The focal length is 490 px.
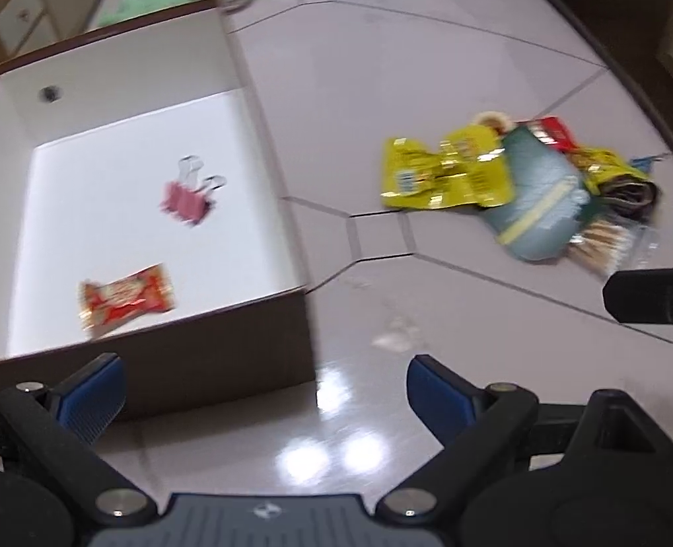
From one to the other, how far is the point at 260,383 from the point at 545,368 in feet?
0.66

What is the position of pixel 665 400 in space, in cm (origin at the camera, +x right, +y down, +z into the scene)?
(25.8, 10.0, 31.1)

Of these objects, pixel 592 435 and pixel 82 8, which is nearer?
pixel 592 435

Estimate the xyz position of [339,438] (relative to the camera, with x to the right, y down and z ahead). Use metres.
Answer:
(0.004, 0.108, 0.309)

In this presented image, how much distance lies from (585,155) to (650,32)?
2.48 metres

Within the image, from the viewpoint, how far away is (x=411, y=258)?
1.262ft

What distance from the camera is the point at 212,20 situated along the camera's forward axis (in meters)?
0.42

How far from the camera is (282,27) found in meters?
0.58

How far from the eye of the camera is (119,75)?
0.44 meters

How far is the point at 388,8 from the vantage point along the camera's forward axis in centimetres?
60.6

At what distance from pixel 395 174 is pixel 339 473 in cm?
25.1

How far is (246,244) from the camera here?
0.39m

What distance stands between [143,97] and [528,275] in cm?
41.4

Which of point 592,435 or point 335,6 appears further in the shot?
point 335,6

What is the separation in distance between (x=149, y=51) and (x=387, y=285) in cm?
32.2

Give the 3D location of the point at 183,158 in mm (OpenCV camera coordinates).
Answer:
(-145, -110, 447)

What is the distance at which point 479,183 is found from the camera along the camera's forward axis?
0.41 meters

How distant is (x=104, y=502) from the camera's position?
0.06 metres

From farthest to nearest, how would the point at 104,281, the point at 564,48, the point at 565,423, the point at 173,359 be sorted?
1. the point at 564,48
2. the point at 104,281
3. the point at 173,359
4. the point at 565,423

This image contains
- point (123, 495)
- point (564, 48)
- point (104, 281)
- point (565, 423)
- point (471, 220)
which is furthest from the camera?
point (564, 48)

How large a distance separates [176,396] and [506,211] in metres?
0.29

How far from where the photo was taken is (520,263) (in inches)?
14.99

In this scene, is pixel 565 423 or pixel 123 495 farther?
pixel 565 423
